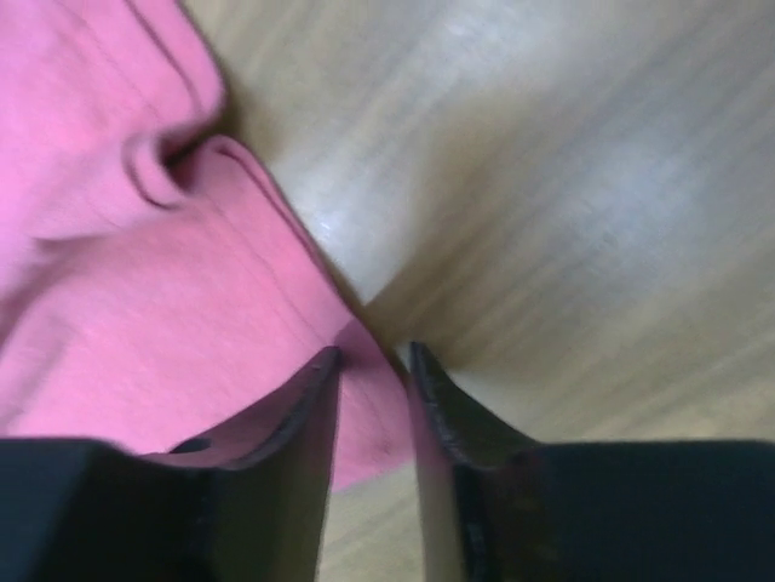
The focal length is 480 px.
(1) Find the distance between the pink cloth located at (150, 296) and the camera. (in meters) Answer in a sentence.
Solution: Its depth is about 0.156 m.
